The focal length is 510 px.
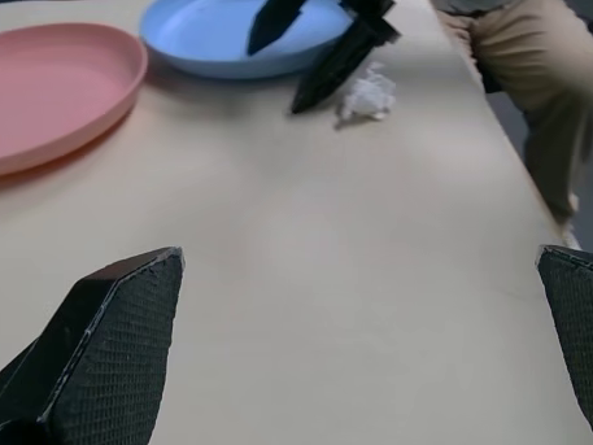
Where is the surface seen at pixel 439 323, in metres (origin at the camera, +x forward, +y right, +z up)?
(0.218, 0.061, -0.044)

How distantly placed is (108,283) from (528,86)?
96.3 cm

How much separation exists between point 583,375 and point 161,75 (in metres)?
0.382

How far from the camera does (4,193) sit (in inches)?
12.43

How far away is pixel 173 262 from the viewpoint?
0.315 feet

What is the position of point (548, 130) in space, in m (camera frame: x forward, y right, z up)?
(0.921, 0.463, 0.170)

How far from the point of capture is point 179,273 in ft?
0.326

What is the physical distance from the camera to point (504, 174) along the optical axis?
287mm

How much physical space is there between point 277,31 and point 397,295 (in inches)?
9.51

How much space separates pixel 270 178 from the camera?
30.2 cm

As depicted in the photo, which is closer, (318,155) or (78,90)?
(318,155)

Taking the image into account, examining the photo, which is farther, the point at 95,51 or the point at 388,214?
the point at 95,51

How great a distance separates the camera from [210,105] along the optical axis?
14.43 inches

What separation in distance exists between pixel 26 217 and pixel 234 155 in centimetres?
12.5

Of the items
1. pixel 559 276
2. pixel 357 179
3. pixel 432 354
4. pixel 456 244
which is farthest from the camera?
pixel 357 179

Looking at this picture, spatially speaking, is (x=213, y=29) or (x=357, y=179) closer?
(x=357, y=179)

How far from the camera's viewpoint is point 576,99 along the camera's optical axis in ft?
2.807

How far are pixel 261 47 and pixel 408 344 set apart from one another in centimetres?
26.8

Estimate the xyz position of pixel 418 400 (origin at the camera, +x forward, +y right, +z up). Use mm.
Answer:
(195, 47, -69)

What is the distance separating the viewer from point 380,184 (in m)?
0.289

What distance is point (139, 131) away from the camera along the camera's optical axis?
1.148 ft

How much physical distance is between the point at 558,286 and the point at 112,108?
0.311 m

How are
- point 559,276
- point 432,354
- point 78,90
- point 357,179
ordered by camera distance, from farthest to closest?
point 78,90 → point 357,179 → point 432,354 → point 559,276
